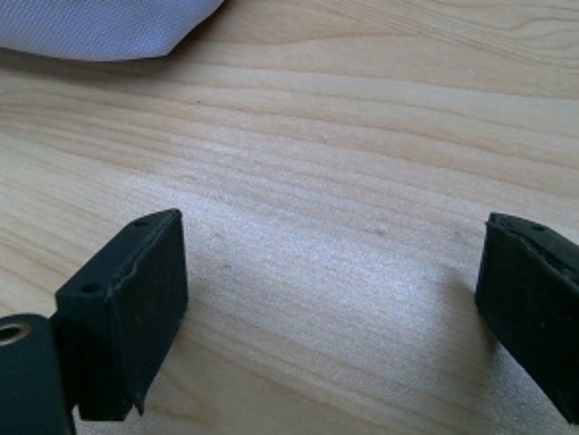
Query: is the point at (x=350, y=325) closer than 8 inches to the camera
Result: yes
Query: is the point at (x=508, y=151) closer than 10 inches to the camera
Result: yes
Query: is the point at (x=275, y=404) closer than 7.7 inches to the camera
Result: yes
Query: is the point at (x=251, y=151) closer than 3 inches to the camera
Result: no
